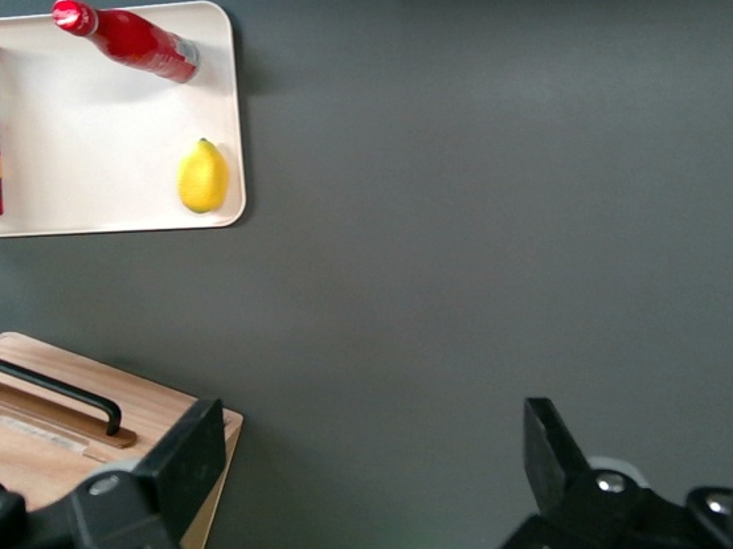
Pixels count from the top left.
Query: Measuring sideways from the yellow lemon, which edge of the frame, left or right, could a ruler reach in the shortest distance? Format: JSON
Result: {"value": "left"}
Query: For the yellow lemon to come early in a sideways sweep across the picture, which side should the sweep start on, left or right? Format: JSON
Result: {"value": "left"}
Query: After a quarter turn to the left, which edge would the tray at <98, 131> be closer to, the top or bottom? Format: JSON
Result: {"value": "bottom"}
